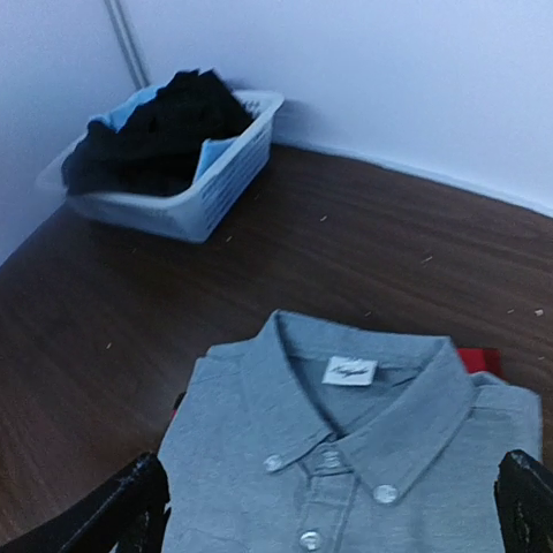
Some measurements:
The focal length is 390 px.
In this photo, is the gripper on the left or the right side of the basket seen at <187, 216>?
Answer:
right
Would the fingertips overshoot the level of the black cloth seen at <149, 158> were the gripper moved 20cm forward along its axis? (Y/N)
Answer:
N.
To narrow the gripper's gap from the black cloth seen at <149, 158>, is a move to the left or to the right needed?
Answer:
left
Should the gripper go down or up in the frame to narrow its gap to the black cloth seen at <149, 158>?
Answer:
up
